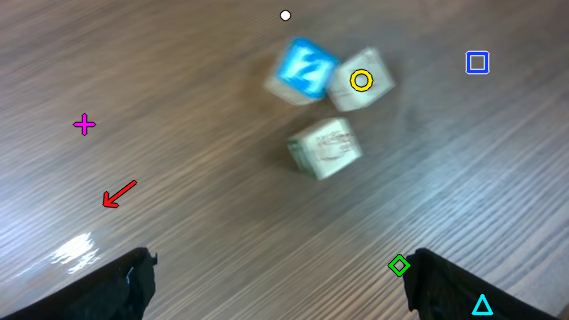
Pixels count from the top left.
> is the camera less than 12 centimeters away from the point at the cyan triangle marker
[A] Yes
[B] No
[A] Yes
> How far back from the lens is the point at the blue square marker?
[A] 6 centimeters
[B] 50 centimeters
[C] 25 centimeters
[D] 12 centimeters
[C] 25 centimeters
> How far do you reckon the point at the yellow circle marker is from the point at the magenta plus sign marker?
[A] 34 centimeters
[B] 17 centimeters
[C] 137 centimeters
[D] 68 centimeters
[B] 17 centimeters
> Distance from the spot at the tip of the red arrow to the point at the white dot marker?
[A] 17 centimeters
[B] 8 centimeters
[A] 17 centimeters
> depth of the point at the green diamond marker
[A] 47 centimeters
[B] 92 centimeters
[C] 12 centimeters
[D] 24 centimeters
[D] 24 centimeters
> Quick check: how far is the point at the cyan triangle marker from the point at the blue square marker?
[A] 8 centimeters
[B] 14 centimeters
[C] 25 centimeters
[C] 25 centimeters
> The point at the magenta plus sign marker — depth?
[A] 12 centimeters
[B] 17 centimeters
[B] 17 centimeters
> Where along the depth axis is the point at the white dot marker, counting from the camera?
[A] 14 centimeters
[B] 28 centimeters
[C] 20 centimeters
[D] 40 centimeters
[C] 20 centimeters
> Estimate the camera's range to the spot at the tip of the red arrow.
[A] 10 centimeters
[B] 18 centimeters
[B] 18 centimeters
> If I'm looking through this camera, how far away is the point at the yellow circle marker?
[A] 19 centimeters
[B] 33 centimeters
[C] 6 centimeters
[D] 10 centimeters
[A] 19 centimeters
